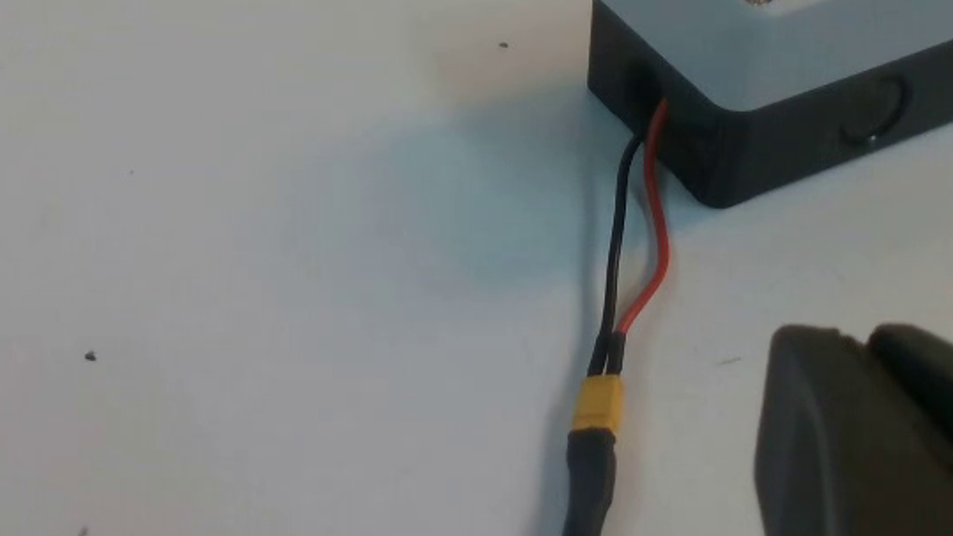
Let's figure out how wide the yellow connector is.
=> About 0.010 meters.
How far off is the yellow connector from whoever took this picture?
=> About 0.251 meters.
